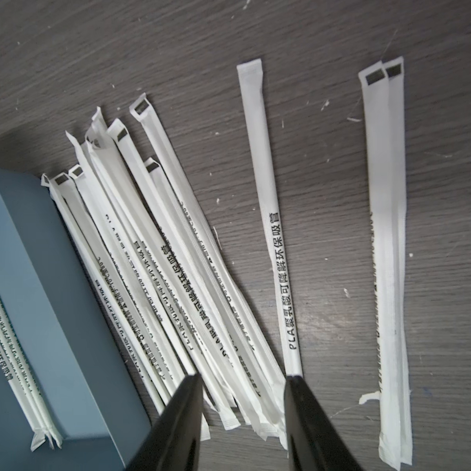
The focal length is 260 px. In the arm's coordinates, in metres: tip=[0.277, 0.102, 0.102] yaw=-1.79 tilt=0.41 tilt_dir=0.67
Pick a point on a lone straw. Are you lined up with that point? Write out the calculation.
Lone straw: at (277, 260)
Where the gripper would land: (296, 287)
Gap right in the picture ≈ -0.013 m
Gap up in the picture ≈ 0.019 m
Picture right, in the arm's axes = (cos(yaw), sin(yaw)) = (cos(-1.79), sin(-1.79)) = (-0.217, -0.976)
Picture up, in the arm's axes = (-sin(yaw), cos(yaw)) = (0.976, -0.217)
Move = gap right · picture right + gap up · picture up = -0.013 · (-0.217, -0.976) + 0.019 · (0.976, -0.217) = (0.021, 0.009) m
Goal = tip + move = (0.277, 0.102) + (0.021, 0.009) = (0.298, 0.111) m
Length of the move = √(0.021² + 0.009²) = 0.023 m
Lined up (within 0.02 m)? 0.023 ≥ 0.02, so no
